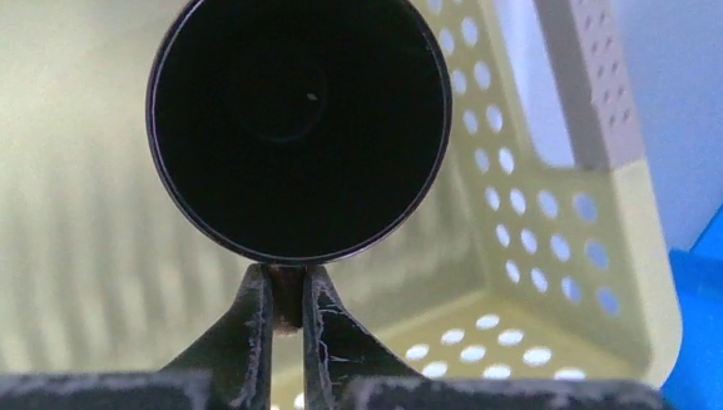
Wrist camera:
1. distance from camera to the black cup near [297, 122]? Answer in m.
About 0.161 m.
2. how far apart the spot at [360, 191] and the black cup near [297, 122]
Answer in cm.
About 4.9 cm.
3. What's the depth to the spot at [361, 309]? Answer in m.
About 0.217 m.
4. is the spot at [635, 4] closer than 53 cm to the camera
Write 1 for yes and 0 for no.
1
